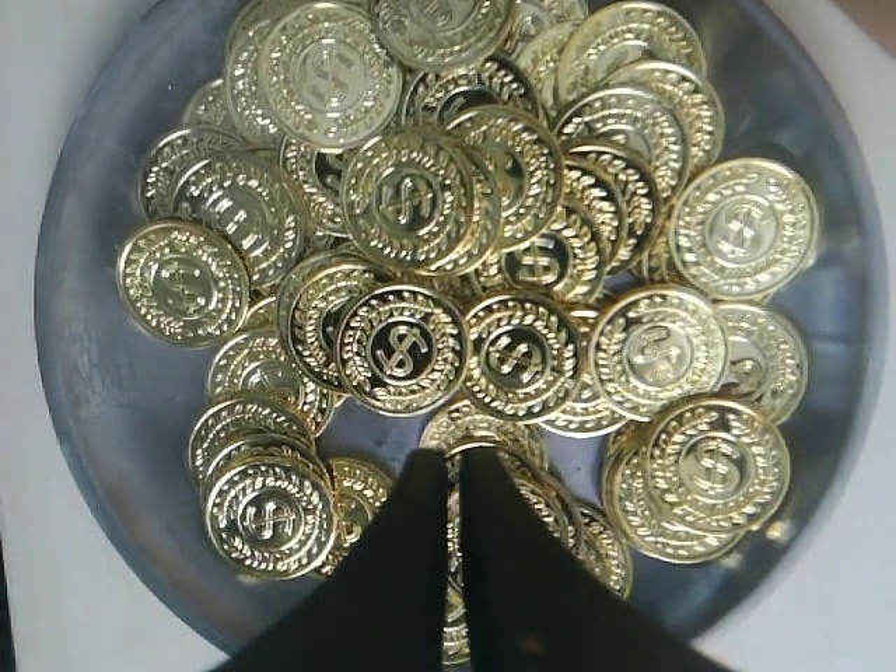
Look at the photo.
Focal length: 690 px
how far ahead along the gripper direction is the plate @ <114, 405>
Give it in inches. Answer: 2.1 inches along the approach axis.
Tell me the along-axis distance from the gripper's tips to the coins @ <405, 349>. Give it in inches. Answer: I'd say 1.9 inches.
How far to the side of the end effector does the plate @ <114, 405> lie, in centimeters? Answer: 8.3 centimeters left to line up with the plate @ <114, 405>.
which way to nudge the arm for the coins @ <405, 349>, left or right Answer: Left!
